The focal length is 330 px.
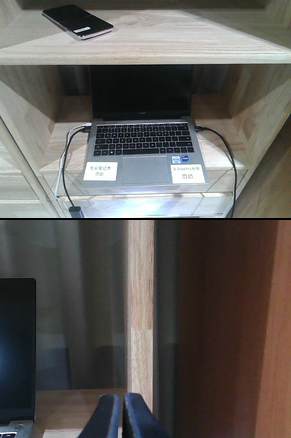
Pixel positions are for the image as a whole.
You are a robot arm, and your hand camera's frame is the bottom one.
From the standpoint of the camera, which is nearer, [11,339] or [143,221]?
[143,221]

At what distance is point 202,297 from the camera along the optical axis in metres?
0.611

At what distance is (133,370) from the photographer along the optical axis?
0.907 ft

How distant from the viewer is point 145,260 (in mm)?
260

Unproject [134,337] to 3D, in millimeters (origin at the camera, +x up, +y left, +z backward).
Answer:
(-7, 9, -271)

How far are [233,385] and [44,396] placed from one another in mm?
316

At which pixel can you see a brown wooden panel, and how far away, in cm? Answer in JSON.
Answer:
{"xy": [227, 333], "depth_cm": 49.8}

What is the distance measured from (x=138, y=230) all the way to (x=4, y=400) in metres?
0.340

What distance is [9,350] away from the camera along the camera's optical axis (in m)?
0.481

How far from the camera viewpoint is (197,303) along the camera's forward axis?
2.084 ft

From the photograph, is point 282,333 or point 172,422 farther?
point 172,422

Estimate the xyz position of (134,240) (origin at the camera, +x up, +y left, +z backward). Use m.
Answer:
(0.068, 0.008, -0.257)

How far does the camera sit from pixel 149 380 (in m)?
0.278

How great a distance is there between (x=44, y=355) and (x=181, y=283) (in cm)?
30.4

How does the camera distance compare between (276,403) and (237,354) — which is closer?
(276,403)

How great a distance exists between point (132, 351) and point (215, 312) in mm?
307

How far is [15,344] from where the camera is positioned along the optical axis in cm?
48.4

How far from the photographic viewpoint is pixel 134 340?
27.1 centimetres
